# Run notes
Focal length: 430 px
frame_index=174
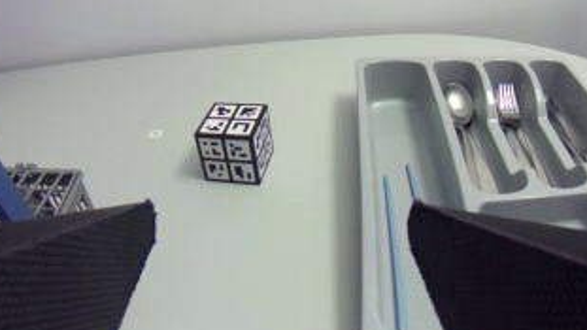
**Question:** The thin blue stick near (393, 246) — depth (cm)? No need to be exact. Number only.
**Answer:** 36

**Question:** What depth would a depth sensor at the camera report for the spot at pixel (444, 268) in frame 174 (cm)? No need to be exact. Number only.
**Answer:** 9

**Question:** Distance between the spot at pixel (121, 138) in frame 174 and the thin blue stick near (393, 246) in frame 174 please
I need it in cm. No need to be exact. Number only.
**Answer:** 36

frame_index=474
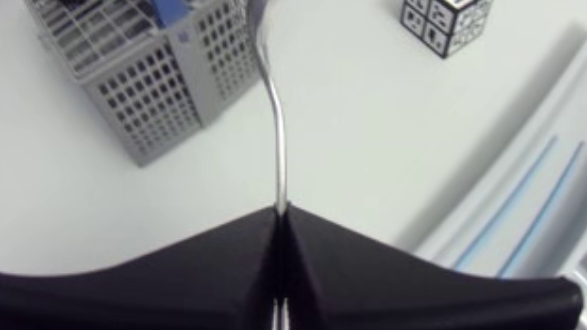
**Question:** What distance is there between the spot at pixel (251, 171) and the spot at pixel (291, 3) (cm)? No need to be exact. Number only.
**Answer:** 19

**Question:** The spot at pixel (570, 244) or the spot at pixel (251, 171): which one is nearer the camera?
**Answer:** spot at pixel (570, 244)

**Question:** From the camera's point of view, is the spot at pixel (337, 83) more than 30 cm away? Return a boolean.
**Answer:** True

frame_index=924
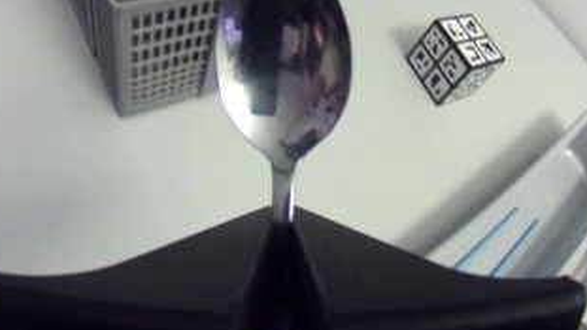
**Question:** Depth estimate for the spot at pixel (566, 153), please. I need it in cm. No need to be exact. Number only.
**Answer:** 43

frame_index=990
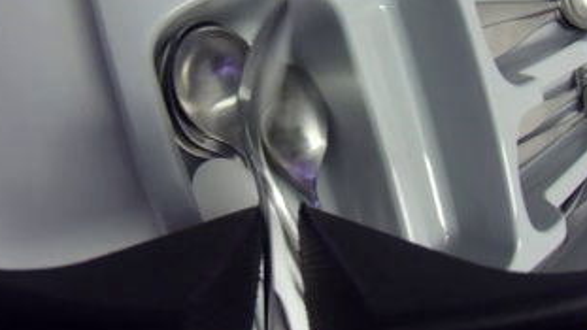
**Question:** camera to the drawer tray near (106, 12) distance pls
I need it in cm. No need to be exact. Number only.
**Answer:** 10

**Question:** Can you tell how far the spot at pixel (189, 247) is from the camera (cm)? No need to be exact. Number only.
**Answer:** 7

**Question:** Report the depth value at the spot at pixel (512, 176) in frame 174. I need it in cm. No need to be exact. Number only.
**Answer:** 36

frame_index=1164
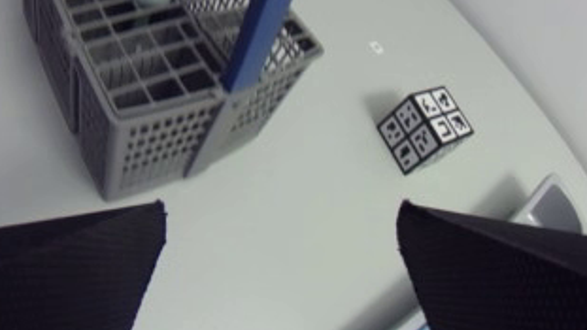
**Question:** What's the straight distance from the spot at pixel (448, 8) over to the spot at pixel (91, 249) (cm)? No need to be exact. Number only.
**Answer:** 70

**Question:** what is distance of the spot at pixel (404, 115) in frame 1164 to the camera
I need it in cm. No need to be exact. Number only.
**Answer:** 40

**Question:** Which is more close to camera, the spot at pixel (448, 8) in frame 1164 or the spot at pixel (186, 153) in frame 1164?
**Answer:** spot at pixel (186, 153) in frame 1164

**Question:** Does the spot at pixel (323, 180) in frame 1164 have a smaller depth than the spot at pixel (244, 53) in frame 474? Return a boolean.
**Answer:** False

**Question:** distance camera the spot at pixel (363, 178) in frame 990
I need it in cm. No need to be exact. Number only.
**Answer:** 14

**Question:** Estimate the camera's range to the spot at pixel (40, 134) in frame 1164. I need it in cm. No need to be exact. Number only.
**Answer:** 29

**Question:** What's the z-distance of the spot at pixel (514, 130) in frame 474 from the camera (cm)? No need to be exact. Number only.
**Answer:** 33

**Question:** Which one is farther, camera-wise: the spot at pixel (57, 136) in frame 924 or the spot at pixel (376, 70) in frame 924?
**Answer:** spot at pixel (376, 70) in frame 924

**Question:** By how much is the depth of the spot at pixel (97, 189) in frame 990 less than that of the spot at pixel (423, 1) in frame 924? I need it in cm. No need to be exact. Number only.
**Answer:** 34

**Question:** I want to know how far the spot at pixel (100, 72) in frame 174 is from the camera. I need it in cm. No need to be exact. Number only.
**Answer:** 69

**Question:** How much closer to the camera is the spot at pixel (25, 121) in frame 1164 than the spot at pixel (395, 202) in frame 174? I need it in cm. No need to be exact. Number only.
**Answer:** 11

